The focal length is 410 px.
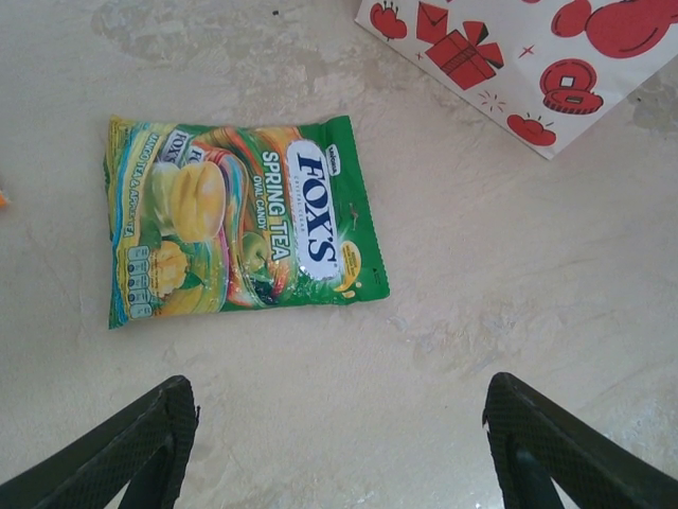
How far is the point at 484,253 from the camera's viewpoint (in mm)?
309

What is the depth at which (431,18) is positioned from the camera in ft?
0.992

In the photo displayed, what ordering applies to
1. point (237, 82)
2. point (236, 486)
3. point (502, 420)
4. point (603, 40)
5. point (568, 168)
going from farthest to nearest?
point (568, 168) → point (237, 82) → point (603, 40) → point (236, 486) → point (502, 420)

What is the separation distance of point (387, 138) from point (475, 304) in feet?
0.470

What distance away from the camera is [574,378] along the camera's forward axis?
0.953ft

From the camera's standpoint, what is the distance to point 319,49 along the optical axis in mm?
341

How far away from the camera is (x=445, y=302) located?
0.950ft

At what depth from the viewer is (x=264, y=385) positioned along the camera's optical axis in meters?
0.248

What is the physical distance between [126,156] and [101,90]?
8.1 centimetres

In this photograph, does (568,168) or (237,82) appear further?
(568,168)

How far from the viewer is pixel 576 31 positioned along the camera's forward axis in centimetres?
25.4

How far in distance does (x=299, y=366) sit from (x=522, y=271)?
0.182 meters

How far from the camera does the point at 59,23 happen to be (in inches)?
11.81

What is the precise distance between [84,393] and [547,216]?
346 millimetres

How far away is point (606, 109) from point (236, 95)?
26.9 centimetres

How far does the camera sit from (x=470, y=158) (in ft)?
1.102

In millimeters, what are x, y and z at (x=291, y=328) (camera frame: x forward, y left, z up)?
(262, 27, -48)

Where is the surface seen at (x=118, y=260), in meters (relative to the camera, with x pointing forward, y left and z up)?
(0.234, 0.124, -0.005)

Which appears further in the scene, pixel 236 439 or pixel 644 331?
pixel 644 331

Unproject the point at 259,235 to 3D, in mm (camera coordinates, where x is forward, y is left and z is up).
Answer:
(248, 45, 10)

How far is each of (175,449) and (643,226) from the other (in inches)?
15.86

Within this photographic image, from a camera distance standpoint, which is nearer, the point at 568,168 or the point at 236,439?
the point at 236,439

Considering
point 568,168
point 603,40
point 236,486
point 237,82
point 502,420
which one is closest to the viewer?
point 502,420
